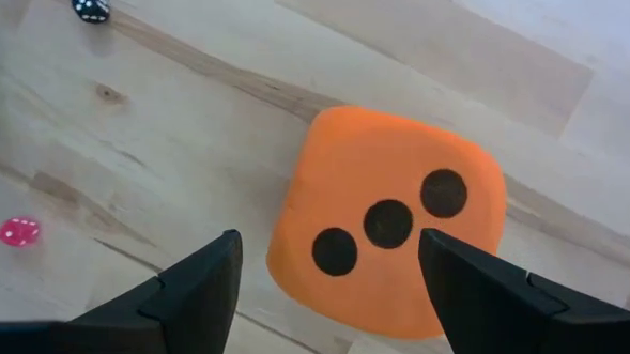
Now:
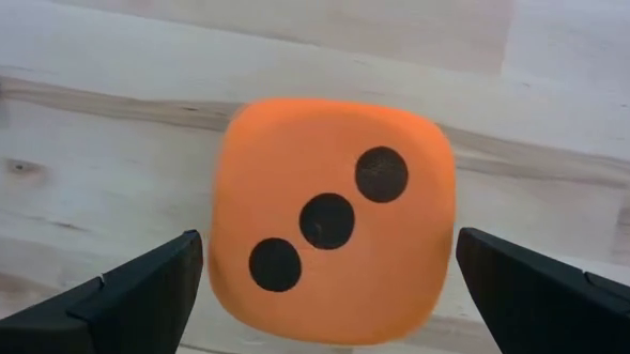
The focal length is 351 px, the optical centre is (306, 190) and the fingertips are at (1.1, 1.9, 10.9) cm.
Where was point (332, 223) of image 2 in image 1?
[392, 227]
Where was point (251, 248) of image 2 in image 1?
[317, 233]
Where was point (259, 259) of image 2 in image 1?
[321, 244]
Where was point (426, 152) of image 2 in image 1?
[485, 183]
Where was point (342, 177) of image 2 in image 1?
[410, 188]
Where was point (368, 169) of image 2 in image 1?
[433, 186]
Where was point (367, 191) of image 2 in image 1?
[428, 206]
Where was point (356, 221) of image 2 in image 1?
[413, 229]
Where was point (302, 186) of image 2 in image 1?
[373, 189]
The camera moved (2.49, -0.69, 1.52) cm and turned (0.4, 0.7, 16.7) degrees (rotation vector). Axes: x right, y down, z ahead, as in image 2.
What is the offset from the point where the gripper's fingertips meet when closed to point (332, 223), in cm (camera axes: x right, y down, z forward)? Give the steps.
Same point in image 1: (392, 227)
Lens distortion: small
Corrected for the turn = (392, 227) rotated by (-0.4, -0.7, -16.7) degrees = (395, 204)
Parallax in x = 395 - 332 = 63 px
Pixels from centre = 395 - 306 = 89 px
Depth = (focal length × move right - pixels from centre × move ahead) / parallax = (351 × 2.49 - 89 × 1.52) / 63 = (873.99 - 135.28) / 63 = 738.71 / 63 = 11.7 cm
Right of the camera = (x - centre x) × depth / focal length = (332 - 306) × 11.7 / 351 = 0.9 cm
Down from the camera = (y - centre y) × depth / focal length = (223 - 190) × 11.7 / 351 = 1.1 cm
Offset = (right, down, depth) - fingertips = (0.9, 1.1, 11.7) - (1.1, 1.9, 10.9) = (-0.2, -0.8, 0.8) cm
Between the fingers? maybe
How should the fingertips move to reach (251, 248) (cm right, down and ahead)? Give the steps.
Same point in image 1: (317, 233)
Lens distortion: small
Corrected for the turn = (317, 233) rotated by (-0.4, -0.7, -16.7) degrees = (325, 231)
Parallax in x = 325 - 251 = 74 px
Pixels from centre = 325 - 306 = 19 px
Depth = (focal length × move right - pixels from centre × move ahead) / parallax = (351 × 2.49 - 19 × 1.52) / 74 = (873.99 - 28.88) / 74 = 845.11 / 74 = 11.4 cm
Right of the camera = (x - centre x) × depth / focal length = (251 - 306) × 11.4 / 351 = -1.8 cm
Down from the camera = (y - centre y) × depth / focal length = (248 - 190) × 11.4 / 351 = 1.9 cm
Offset = (right, down, depth) - fingertips = (-1.8, 1.9, 11.4) - (1.1, 1.9, 10.9) = (-2.9, 0.0, 0.5) cm
Between the fingers? maybe
